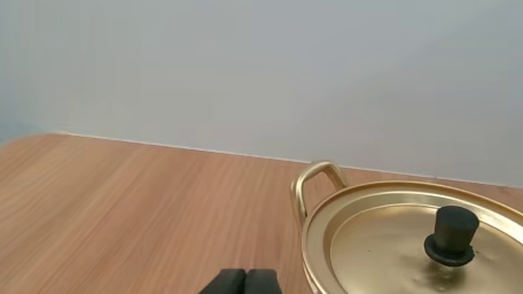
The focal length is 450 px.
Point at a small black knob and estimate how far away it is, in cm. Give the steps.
Pixel: (450, 248)
Opposite edges: (444, 264), (462, 207)
Apparent size = √((462 − 444)² + (264 − 207)²) = 60 px
Physical size ≈ 3.4 cm
Distance = focal length × physical size ÷ apparent size = 450 × 3.4 ÷ 60 = 25.5 cm
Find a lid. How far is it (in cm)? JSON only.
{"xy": [437, 271], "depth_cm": 24.4}
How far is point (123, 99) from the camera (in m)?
0.49
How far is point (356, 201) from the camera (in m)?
0.30
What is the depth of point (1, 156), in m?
0.46
